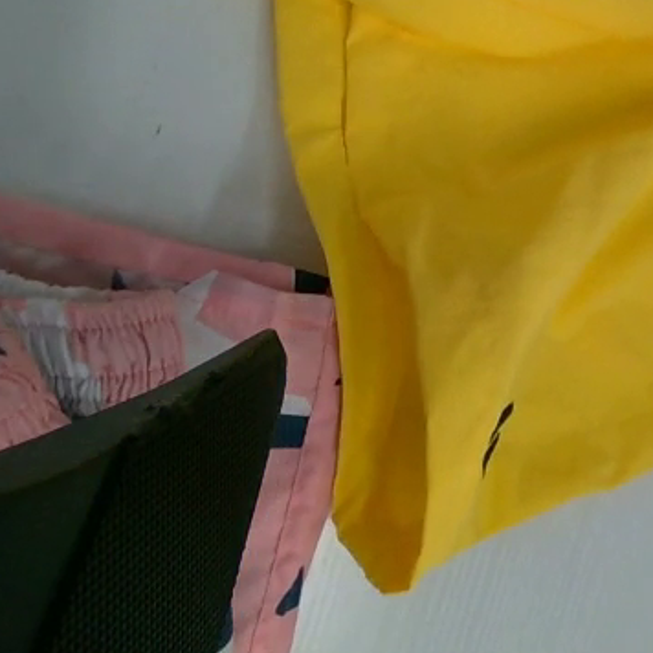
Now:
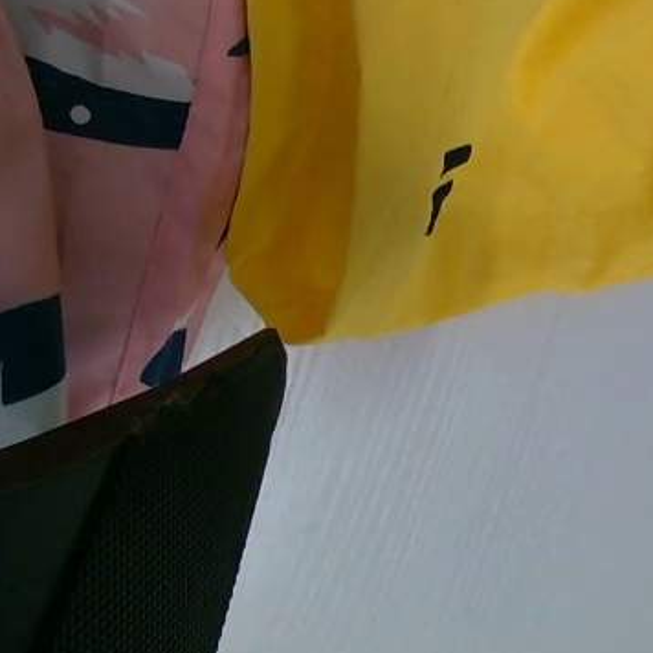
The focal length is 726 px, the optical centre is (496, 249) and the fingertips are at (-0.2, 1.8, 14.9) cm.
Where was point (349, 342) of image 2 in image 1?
[428, 572]
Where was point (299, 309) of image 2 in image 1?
[391, 556]
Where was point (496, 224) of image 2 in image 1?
[535, 450]
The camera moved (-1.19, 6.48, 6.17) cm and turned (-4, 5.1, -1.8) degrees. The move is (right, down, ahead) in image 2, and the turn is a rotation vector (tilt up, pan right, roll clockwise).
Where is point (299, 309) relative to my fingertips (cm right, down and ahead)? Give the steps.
Same point in image 1: (391, 556)
Lens distortion: small
Corrected for the turn = (391, 556) rotated by (4, -5.1, 1.8) degrees = (319, 498)
Disparity in y = 498 - 309 = 189 px
Pixels from centre = 498 - 249 = 249 px
Depth = (focal length · move down - pixels from centre · move ahead) / disparity = (726 · 6.48 - 249 · 6.17) / 189 = (4704.48 - 1536.33) / 189 = 3168.15 / 189 = 16.8 cm
Right of the camera = (x - centre x) · depth / focal length = (299 - 496) · 16.8 / 726 = -4.6 cm
Down from the camera = (y - centre y) · depth / focal length = (309 - 249) · 16.8 / 726 = 1.4 cm
From the fingertips = (right, down, depth) - fingertips = (-4.6, 1.4, 16.8) - (-0.2, 1.8, 14.9) = (-4.4, -0.4, 1.9) cm
Between the fingers? maybe
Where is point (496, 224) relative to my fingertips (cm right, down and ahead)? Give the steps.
Same point in image 1: (535, 450)
Lens distortion: small
Corrected for the turn = (535, 450) rotated by (4, -5.1, 1.8) degrees = (465, 396)
Disparity in y = 396 - 224 = 172 px
Pixels from centre = 396 - 249 = 147 px
Depth = (focal length · move down - pixels from centre · move ahead) / disparity = (726 · 6.48 - 147 · 6.17) / 172 = (4704.48 - 906.99) / 172 = 3797.49 / 172 = 22.1 cm
Right of the camera = (x - centre x) · depth / focal length = (496 - 496) · 22.1 / 726 = 0.0 cm
Down from the camera = (y - centre y) · depth / focal length = (224 - 249) · 22.1 / 726 = -0.8 cm
From the fingertips = (right, down, depth) - fingertips = (0.0, -0.8, 22.1) - (-0.2, 1.8, 14.9) = (0.2, -2.6, 7.2) cm
Between the fingers? no
